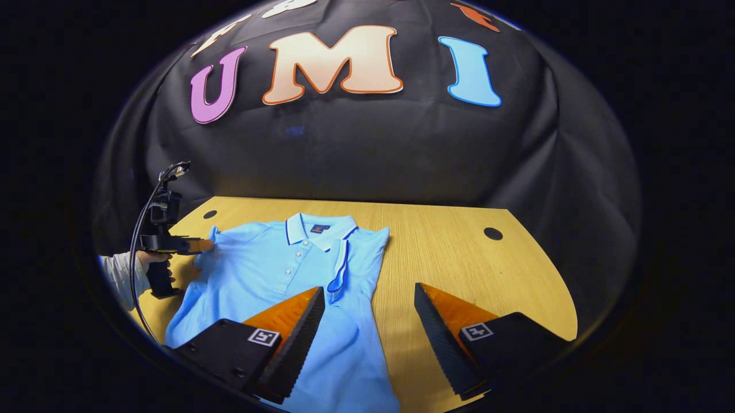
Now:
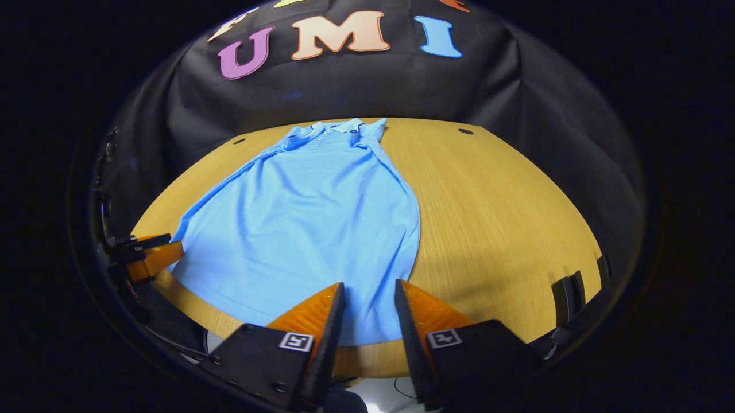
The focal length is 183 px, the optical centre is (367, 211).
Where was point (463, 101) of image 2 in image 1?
[495, 174]
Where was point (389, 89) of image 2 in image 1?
[399, 160]
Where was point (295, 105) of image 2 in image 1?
[273, 173]
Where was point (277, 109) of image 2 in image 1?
[252, 176]
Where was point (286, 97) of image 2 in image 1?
[262, 161]
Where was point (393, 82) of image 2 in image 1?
[406, 149]
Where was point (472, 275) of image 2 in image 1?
out of view
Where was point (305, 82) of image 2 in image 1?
[283, 142]
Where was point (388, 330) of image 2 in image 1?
out of view
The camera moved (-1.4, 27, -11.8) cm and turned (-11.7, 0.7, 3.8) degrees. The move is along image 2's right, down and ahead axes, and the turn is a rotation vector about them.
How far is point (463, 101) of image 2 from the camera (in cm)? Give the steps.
Match in image 1: (495, 174)
Lens distortion: too large to triangulate
Depth by eye: about 55.3 cm
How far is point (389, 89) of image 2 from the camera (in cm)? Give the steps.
Match in image 1: (399, 160)
Lens distortion: too large to triangulate
Depth by eye: about 53.5 cm
